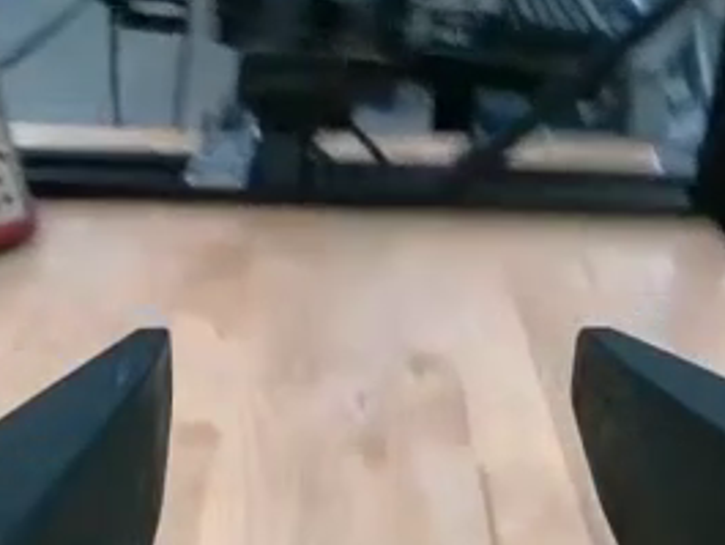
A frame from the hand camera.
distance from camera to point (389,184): 75cm
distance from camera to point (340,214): 74cm
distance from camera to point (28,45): 373cm
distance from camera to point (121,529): 9cm
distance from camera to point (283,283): 64cm
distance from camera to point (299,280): 64cm
